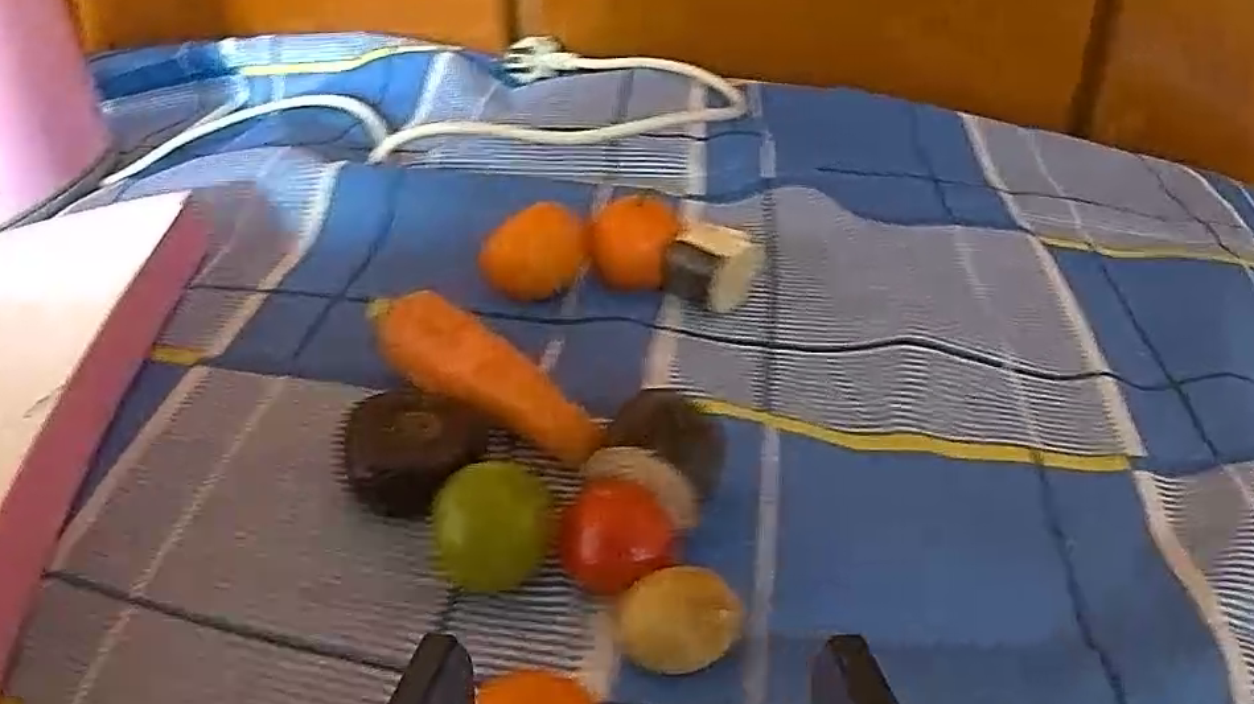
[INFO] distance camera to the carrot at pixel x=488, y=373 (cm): 24
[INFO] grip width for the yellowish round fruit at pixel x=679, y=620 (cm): 3
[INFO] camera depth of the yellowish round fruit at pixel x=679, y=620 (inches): 7
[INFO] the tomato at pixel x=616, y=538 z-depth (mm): 195
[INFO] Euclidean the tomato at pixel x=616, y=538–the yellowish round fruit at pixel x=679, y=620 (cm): 3
